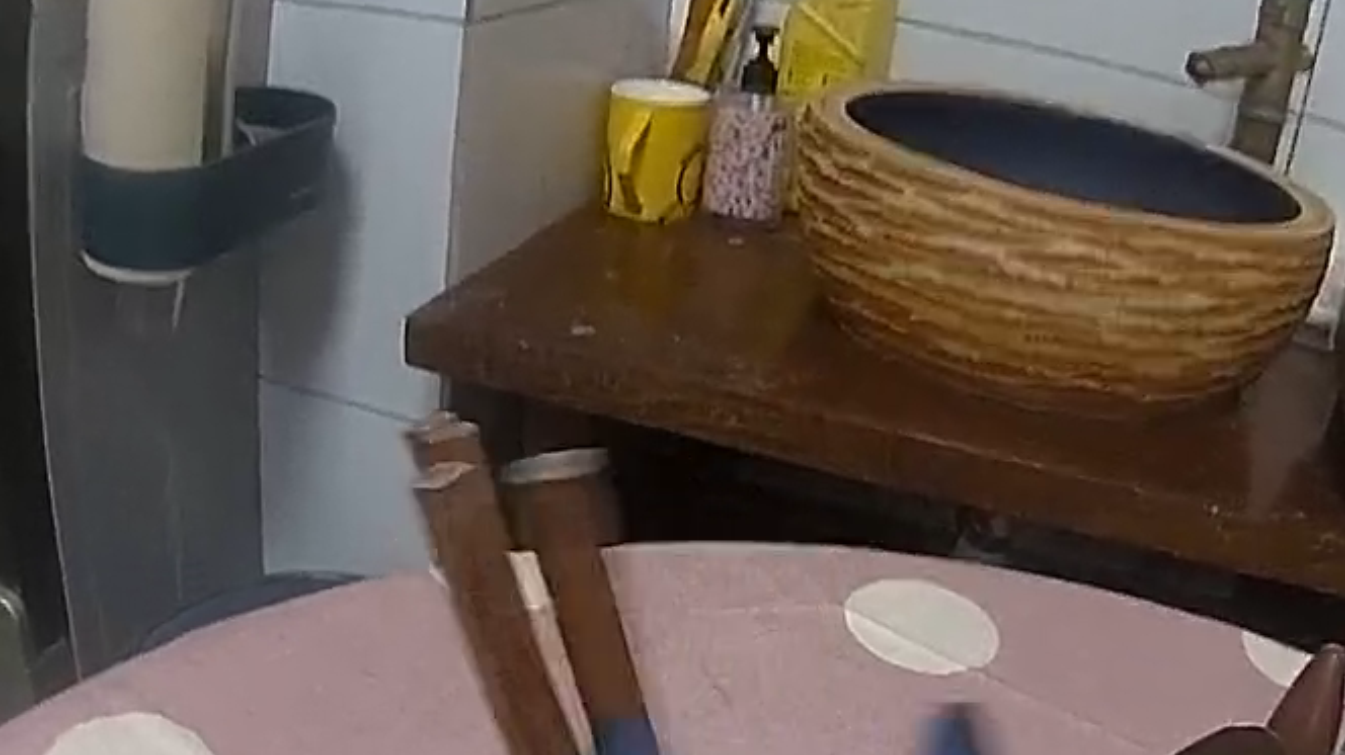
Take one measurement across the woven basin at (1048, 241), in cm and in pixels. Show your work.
Real span ≈ 34.9 cm
Opposite edges: (789, 183), (1295, 333)
Span in pixels = √((1295 − 789)² + (333 − 183)²) = 528 px
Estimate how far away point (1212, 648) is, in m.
0.56
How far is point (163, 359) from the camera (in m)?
0.77
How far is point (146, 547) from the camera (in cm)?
80.9
